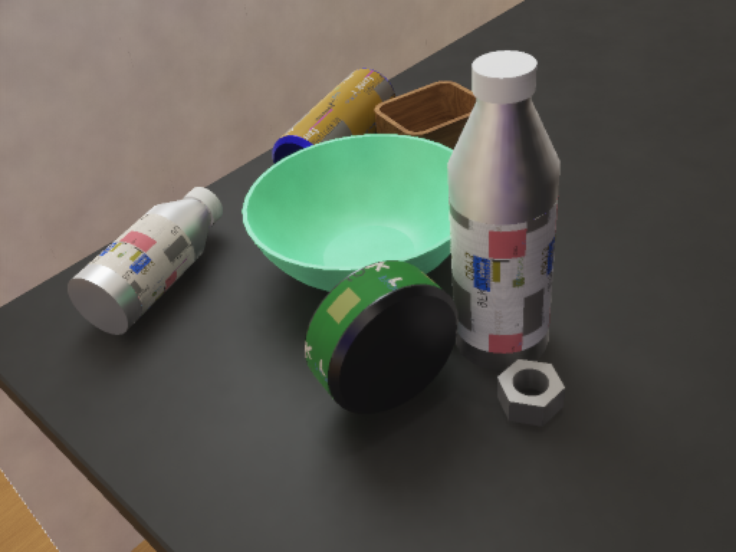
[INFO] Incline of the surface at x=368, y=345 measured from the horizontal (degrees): 90
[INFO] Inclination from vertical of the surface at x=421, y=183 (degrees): 35
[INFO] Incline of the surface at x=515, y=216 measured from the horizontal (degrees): 90
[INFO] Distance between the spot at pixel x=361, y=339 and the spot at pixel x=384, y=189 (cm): 21.8
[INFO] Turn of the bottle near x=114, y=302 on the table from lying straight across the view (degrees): 64
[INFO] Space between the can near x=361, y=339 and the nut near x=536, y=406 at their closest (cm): 3.0
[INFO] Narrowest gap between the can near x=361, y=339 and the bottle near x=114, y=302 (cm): 14.2
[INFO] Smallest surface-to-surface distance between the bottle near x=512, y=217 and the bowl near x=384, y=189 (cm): 1.3
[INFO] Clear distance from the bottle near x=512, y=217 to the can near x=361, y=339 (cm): 0.8
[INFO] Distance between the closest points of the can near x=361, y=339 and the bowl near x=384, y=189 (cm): 1.8
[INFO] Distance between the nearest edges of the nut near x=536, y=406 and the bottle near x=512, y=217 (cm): 0.7
